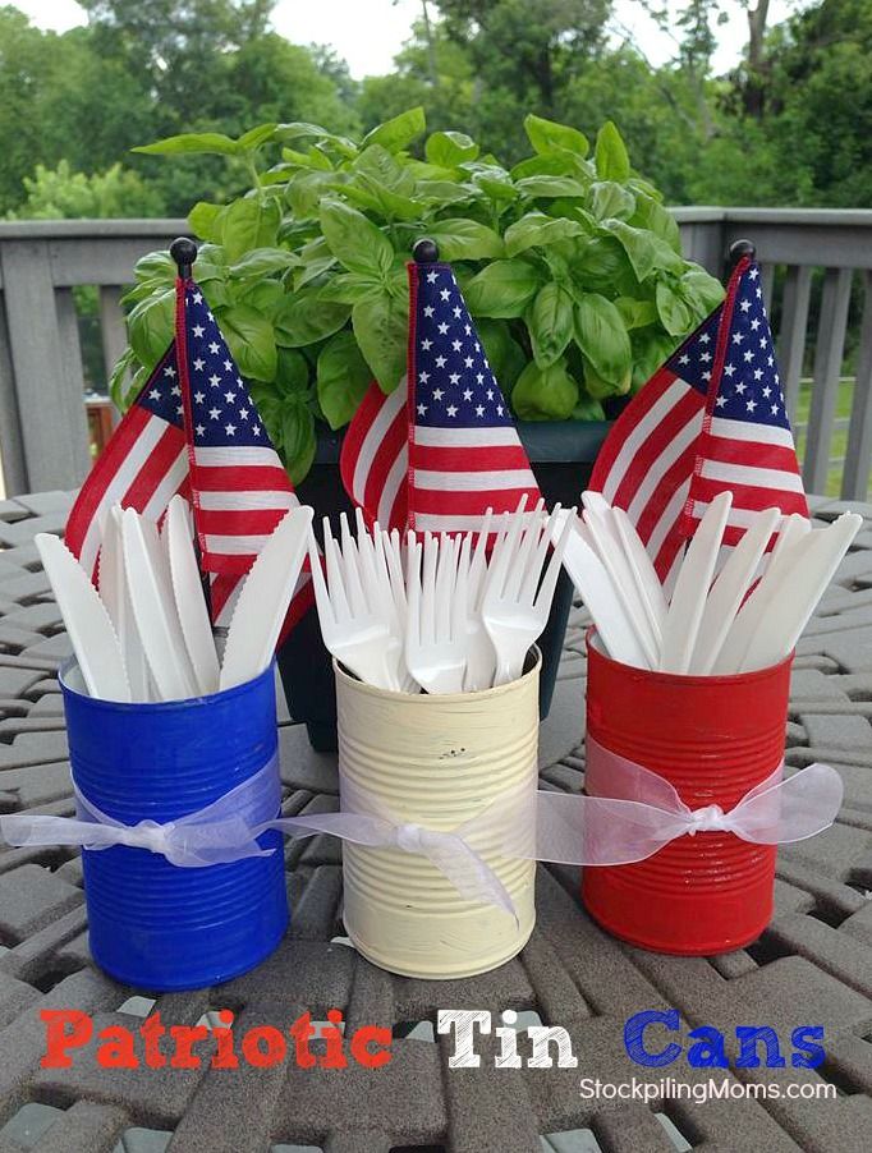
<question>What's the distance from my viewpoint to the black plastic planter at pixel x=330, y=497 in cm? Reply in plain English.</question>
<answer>Measured from the camera, the black plastic planter at pixel x=330, y=497 is 78.9 centimetres away.</answer>
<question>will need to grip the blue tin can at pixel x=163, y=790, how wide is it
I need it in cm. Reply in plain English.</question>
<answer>Edge to edge, the blue tin can at pixel x=163, y=790 spans 7.5 centimetres.</answer>
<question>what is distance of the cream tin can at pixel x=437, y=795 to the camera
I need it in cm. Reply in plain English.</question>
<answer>The depth at the cream tin can at pixel x=437, y=795 is 63.9 centimetres.</answer>
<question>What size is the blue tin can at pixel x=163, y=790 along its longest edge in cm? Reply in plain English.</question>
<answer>Measured along its longest side, the blue tin can at pixel x=163, y=790 is about 10.8 centimetres.</answer>
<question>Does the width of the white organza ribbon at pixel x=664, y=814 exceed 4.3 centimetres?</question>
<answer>no</answer>
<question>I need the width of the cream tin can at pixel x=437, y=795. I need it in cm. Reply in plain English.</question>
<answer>The span of the cream tin can at pixel x=437, y=795 from edge to edge is 7.3 centimetres.</answer>
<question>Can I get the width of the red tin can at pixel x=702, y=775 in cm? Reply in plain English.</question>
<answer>The physical width of the red tin can at pixel x=702, y=775 comes out to 7.8 centimetres.</answer>
